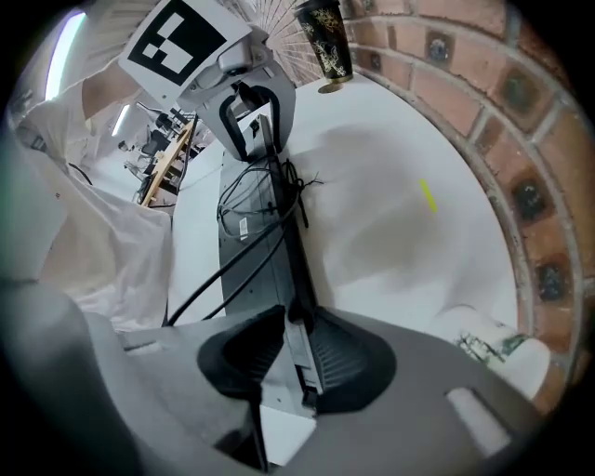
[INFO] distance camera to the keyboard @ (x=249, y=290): 139 mm
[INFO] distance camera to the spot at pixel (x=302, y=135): 206 mm
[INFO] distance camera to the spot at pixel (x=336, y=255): 140 mm
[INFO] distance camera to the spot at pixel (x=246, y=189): 167 mm
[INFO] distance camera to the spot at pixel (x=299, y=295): 121 mm
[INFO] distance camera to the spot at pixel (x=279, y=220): 138 mm
